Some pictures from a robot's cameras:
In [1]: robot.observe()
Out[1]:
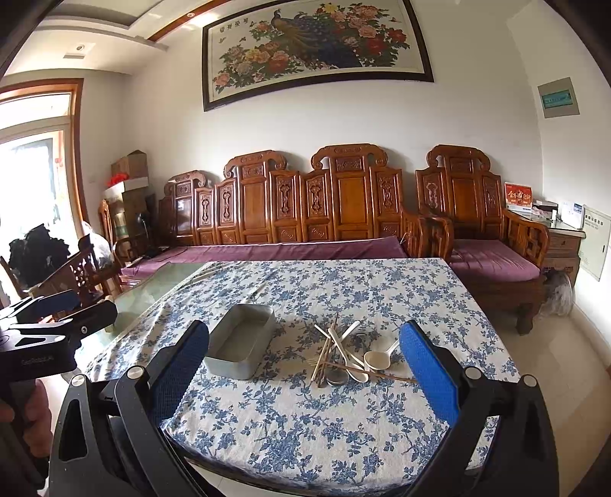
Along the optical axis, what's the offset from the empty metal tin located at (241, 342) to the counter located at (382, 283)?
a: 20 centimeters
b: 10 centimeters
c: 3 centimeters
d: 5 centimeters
a
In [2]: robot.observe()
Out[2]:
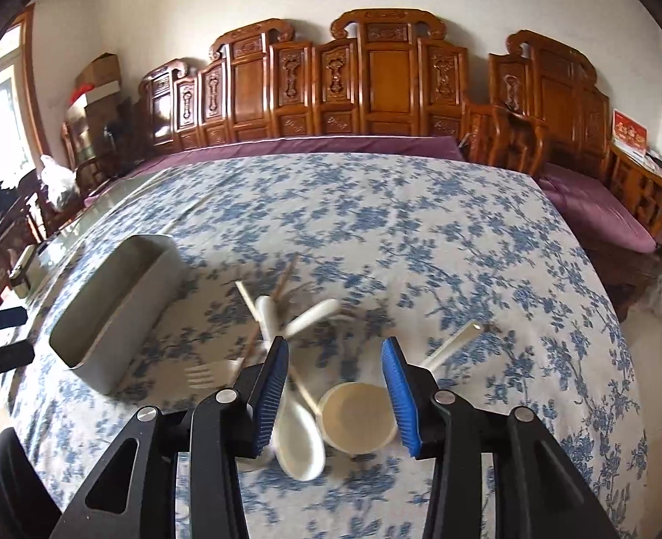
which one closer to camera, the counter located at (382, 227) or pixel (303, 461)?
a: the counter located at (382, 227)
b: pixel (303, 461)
b
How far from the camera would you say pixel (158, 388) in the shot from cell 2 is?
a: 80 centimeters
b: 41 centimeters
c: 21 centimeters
c
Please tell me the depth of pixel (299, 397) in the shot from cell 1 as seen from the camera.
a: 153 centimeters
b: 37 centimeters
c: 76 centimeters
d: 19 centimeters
b
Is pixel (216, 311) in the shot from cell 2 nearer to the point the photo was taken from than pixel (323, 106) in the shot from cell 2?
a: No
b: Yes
b
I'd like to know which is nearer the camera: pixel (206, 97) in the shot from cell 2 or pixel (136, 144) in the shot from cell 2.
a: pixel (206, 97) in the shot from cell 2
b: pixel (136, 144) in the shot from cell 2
a
